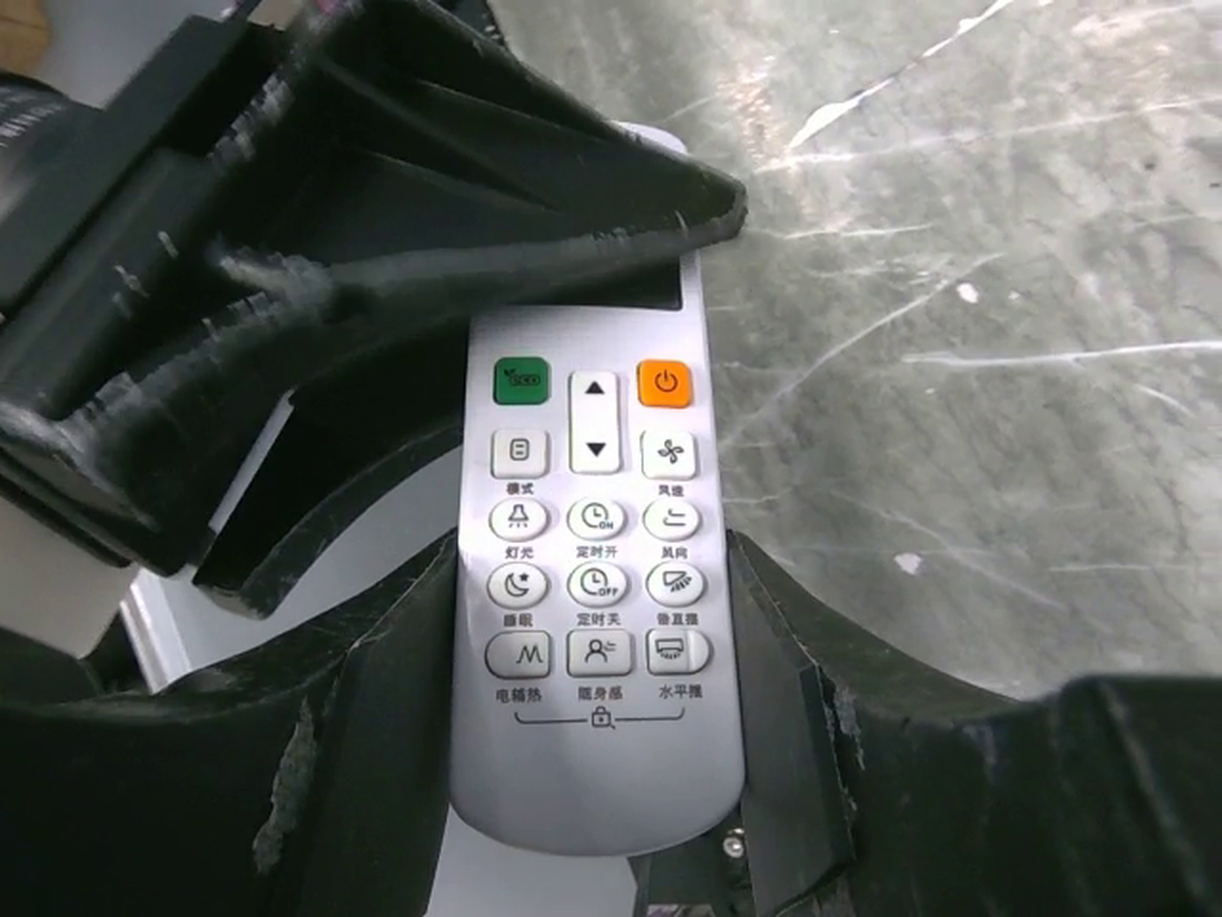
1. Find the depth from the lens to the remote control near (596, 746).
approximately 11.4 cm
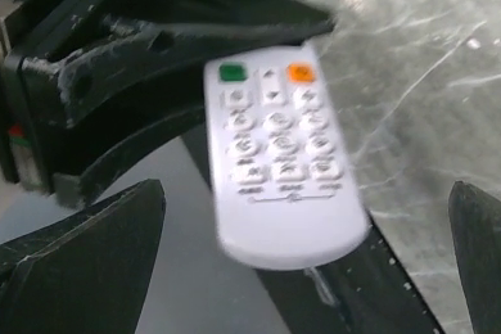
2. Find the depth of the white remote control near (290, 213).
approximately 15.5 cm
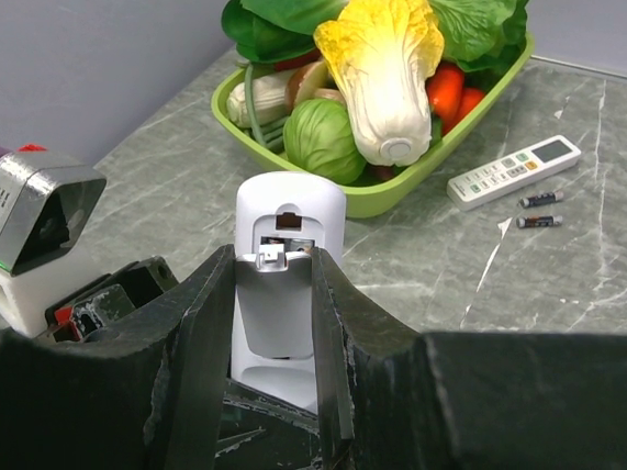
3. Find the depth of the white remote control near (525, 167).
approximately 46.9 cm
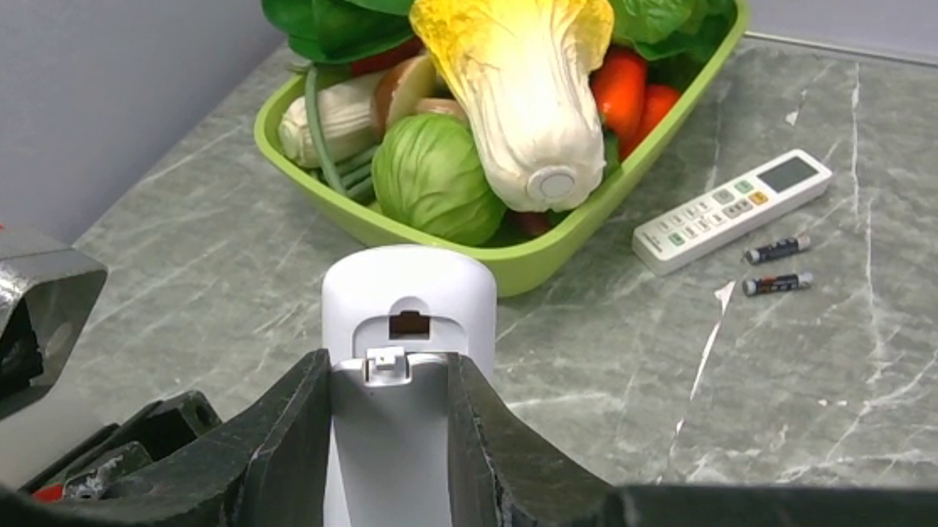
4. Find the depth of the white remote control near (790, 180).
approximately 47.1 cm
